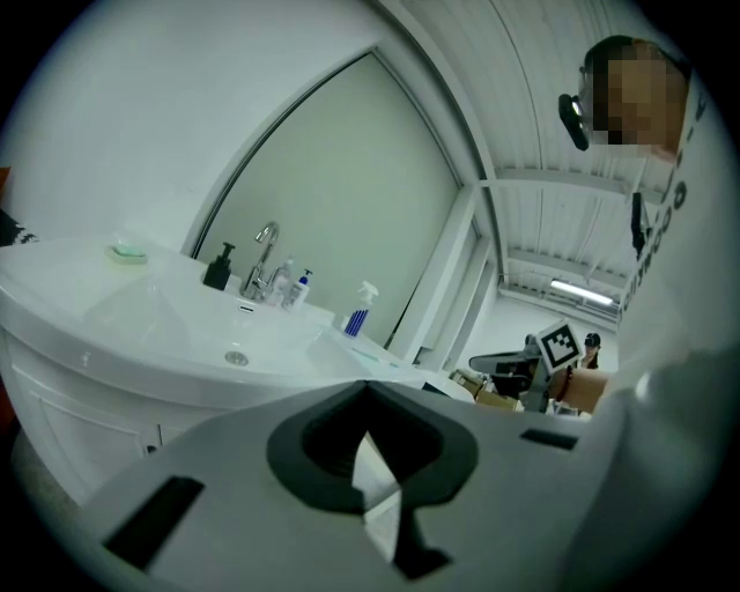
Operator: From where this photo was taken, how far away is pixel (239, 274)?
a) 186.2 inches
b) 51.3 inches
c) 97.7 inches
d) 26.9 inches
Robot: d)
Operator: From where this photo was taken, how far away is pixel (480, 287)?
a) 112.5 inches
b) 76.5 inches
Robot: a)
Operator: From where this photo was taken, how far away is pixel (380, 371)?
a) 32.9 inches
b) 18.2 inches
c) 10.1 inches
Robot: b)
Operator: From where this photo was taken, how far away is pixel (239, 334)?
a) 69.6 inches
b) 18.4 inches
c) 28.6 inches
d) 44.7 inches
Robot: b)
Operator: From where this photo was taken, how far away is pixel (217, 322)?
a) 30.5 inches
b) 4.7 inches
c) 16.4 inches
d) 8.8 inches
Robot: c)
